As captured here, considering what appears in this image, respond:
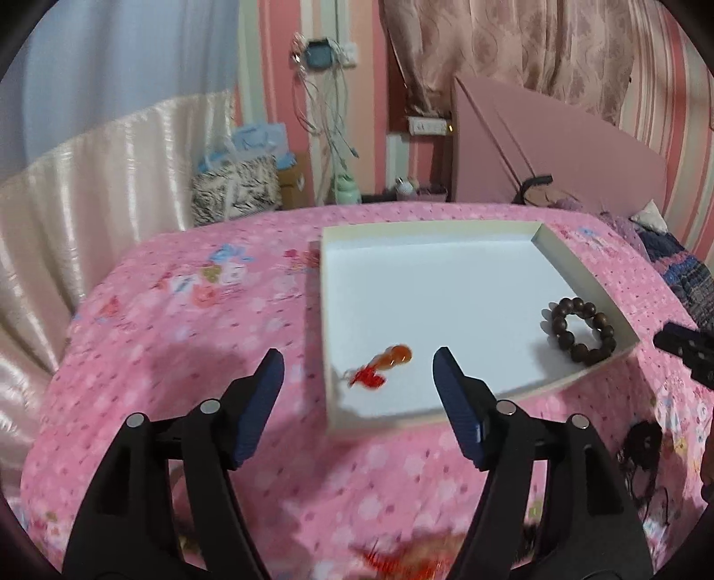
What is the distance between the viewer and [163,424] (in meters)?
0.064

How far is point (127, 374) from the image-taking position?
18.7 centimetres

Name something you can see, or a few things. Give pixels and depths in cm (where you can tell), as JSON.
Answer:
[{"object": "shallow white tray", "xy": [585, 285], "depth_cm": 26.4}, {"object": "pink floral bedspread", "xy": [188, 321], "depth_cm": 24.9}, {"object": "dark wooden bead bracelet", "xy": [580, 327]}]

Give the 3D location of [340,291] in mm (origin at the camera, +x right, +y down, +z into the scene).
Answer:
(-17, 7, 288)

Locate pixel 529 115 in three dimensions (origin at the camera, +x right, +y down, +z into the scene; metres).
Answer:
(0.696, -0.680, 0.792)

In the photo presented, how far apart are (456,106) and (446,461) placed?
3.327 ft

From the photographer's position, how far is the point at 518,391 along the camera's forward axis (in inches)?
7.53

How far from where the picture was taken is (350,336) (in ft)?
0.799

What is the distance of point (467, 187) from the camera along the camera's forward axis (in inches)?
36.65

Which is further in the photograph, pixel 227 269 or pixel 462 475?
pixel 227 269

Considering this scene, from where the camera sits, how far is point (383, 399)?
19.7 centimetres

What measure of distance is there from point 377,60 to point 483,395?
1.050 meters

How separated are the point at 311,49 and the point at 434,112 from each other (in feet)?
1.686

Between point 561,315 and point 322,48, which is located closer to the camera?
point 561,315

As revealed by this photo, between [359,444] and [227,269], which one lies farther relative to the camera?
[227,269]

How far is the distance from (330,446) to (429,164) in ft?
3.566

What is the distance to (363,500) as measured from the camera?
0.455 feet

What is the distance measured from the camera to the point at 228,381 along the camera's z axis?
0.204 metres
